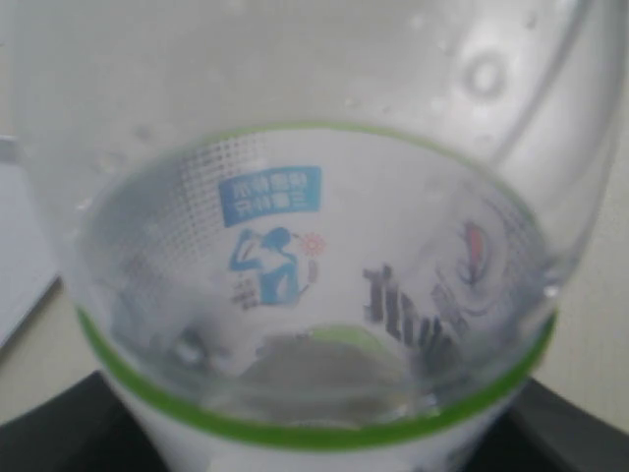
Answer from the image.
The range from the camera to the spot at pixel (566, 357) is 207 millimeters.
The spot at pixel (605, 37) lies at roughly 364 millimeters from the camera.
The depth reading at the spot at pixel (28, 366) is 234 millimeters.
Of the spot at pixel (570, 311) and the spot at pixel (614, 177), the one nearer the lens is the spot at pixel (570, 311).
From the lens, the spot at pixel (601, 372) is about 202 millimeters away.
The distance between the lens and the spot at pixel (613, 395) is 195 millimeters.
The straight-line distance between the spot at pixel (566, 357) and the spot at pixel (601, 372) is 14 millimeters.
